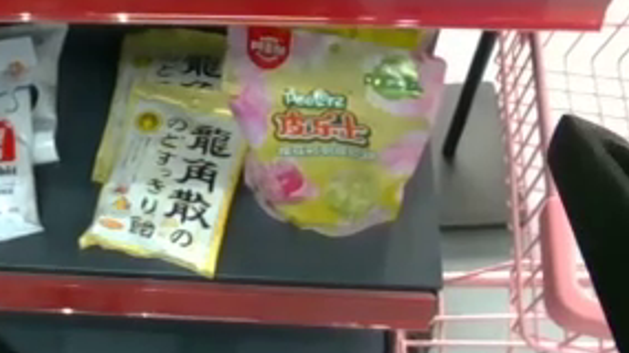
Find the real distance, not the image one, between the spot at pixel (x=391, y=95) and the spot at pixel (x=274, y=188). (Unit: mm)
About 150 millimetres.
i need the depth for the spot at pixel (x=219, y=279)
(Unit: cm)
About 68 centimetres.
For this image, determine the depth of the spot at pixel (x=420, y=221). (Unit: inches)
About 28 inches.
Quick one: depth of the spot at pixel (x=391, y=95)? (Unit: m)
About 0.59 metres.
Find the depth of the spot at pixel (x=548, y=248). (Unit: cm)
About 48 centimetres.
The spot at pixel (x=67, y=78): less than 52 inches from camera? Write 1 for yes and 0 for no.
1
